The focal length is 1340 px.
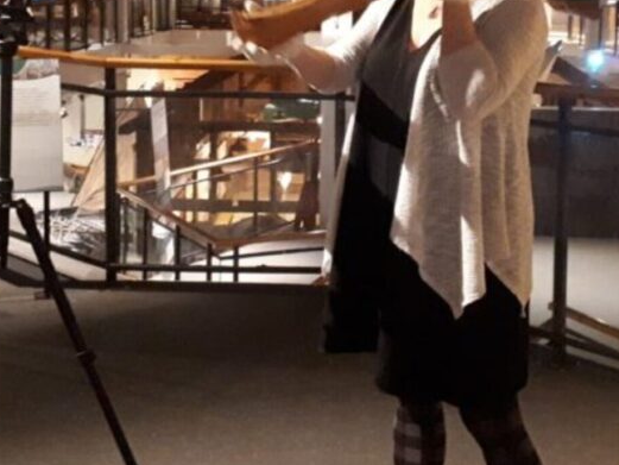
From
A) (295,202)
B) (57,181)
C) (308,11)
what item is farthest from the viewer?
(295,202)

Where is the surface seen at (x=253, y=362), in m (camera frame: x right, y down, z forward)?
(-0.17, 0.40, 4.12)

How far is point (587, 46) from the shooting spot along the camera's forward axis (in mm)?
18252

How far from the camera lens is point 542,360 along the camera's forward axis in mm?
4197

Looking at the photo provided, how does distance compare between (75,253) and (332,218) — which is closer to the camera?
(332,218)

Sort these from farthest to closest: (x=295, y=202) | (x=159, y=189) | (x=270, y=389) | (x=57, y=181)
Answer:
(x=295, y=202) > (x=159, y=189) > (x=57, y=181) > (x=270, y=389)

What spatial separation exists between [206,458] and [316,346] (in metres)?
1.04

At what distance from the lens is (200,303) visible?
4782 millimetres

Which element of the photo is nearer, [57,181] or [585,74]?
[57,181]

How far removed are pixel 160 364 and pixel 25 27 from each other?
1805 millimetres

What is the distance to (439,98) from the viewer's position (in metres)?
2.16

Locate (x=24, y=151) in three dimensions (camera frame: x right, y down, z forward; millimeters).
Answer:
(-976, -277, 4542)

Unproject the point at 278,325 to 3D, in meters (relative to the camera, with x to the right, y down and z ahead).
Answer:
(-0.10, 0.31, 4.53)

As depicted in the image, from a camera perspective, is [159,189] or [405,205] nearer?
[405,205]

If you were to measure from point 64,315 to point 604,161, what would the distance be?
315 inches

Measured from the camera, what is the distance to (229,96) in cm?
489

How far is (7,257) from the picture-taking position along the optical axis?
17.2ft

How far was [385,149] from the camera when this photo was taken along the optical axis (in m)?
2.31

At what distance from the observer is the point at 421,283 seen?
7.41 ft

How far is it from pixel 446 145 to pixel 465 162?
0.04 metres

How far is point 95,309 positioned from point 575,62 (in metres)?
13.5

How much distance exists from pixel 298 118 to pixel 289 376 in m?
5.26

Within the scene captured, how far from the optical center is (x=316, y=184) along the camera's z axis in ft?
32.1
